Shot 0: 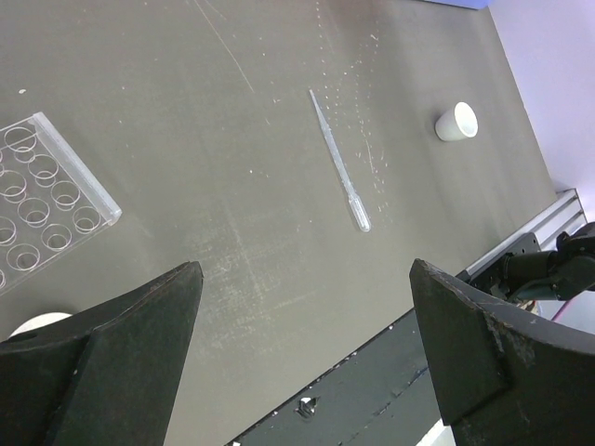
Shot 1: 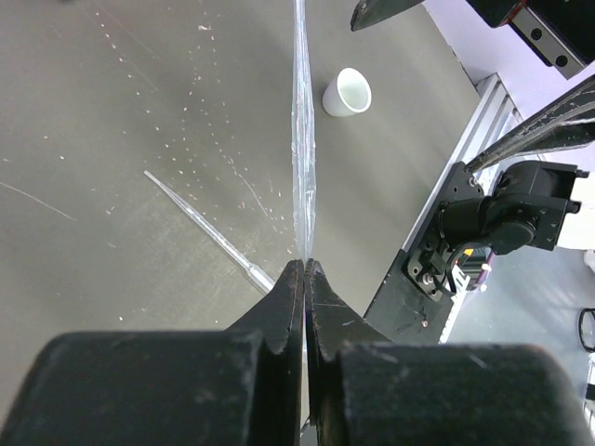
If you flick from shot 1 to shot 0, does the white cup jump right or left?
Right

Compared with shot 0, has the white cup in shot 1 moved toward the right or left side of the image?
Left

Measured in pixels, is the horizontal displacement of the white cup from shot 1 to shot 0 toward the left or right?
Right

